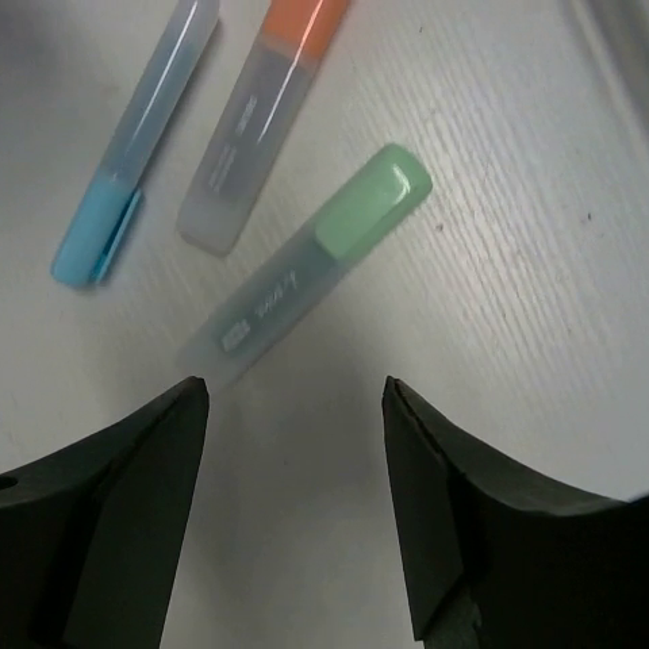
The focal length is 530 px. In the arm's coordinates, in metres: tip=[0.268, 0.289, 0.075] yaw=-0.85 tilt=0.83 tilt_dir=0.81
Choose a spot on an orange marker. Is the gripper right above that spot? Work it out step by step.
Orange marker: pixel (296, 33)
Going straight down, the gripper lands at: (316, 365)
Error right in the picture ~ -0.005 m
Error up in the picture ~ 0.117 m
Picture right, in the arm's axes = (cos(yaw), sin(yaw)) = (cos(-0.85), sin(-0.85)) = (0.660, -0.751)
Picture up, in the arm's axes = (-sin(yaw), cos(yaw)) = (0.751, 0.660)
Move = error right * picture right + error up * picture up = -0.005 * (0.660, -0.751) + 0.117 * (0.751, 0.660) = (0.085, 0.081) m
Target = tip + move = (0.268, 0.289) + (0.085, 0.081) = (0.353, 0.370) m
Distance to move = sqrt(0.085**2 + 0.081**2) = 0.117 m
Lined up (within 0.02 m)? 0.117 >= 0.02, so no
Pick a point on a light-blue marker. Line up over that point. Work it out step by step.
Light-blue marker: pixel (107, 208)
Going straight down, the gripper lands at: (316, 365)
Error right in the picture ~ -0.075 m
Error up in the picture ~ 0.060 m
Picture right, in the arm's axes = (cos(yaw), sin(yaw)) = (cos(-0.85), sin(-0.85)) = (0.660, -0.751)
Picture up, in the arm's axes = (-sin(yaw), cos(yaw)) = (0.751, 0.660)
Move = error right * picture right + error up * picture up = -0.075 * (0.660, -0.751) + 0.060 * (0.751, 0.660) = (-0.004, 0.096) m
Target = tip + move = (0.268, 0.289) + (-0.004, 0.096) = (0.264, 0.385) m
Distance to move = sqrt((-0.004)**2 + 0.096**2) = 0.096 m
Already lined up (within 0.02 m)? 0.096 >= 0.02, so no
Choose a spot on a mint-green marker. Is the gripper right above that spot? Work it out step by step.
Mint-green marker: pixel (392, 183)
Going straight down, the gripper lands at: (316, 365)
Error right in the picture ~ 0.028 m
Error up in the picture ~ 0.068 m
Picture right, in the arm's axes = (cos(yaw), sin(yaw)) = (cos(-0.85), sin(-0.85)) = (0.660, -0.751)
Picture up, in the arm's axes = (-sin(yaw), cos(yaw)) = (0.751, 0.660)
Move = error right * picture right + error up * picture up = 0.028 * (0.660, -0.751) + 0.068 * (0.751, 0.660) = (0.070, 0.024) m
Target = tip + move = (0.268, 0.289) + (0.070, 0.024) = (0.338, 0.313) m
Distance to move = sqrt(0.070**2 + 0.024**2) = 0.074 m
Lined up (within 0.02 m)? 0.074 >= 0.02, so no
